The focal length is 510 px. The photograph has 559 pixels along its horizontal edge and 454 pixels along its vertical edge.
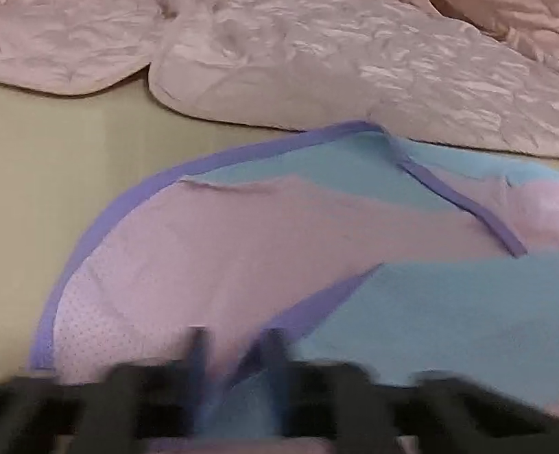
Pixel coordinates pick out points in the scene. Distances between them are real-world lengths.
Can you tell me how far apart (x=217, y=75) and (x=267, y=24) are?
0.179 metres

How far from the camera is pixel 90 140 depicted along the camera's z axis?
0.279m

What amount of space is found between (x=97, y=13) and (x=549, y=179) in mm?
422

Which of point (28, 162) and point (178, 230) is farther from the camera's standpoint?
point (28, 162)

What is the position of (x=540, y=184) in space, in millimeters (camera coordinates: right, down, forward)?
(170, -27, 302)

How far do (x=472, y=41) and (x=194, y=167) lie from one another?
1.697 feet

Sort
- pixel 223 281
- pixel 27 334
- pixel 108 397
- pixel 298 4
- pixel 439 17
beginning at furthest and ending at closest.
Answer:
pixel 439 17 → pixel 298 4 → pixel 223 281 → pixel 27 334 → pixel 108 397

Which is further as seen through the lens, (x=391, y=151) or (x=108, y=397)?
(x=391, y=151)

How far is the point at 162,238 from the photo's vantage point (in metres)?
0.213

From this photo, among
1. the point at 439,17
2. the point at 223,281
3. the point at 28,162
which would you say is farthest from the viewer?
the point at 439,17

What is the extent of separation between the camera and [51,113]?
11.73 inches

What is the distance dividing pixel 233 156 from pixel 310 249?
0.082 meters

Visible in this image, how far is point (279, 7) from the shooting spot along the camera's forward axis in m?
0.566

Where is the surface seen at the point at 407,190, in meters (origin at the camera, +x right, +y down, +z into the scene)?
(0.071, -0.020, 0.277)

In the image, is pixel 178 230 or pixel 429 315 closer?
pixel 429 315

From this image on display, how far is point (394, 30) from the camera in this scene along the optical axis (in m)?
0.570

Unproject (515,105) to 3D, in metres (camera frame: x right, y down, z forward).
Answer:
(0.223, -0.111, 0.438)

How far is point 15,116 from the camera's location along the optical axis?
0.946 ft

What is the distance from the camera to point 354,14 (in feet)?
1.969

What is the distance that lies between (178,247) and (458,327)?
116mm

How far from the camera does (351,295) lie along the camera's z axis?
19.2 cm

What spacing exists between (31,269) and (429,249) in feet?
0.573

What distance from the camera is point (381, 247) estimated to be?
8.99 inches
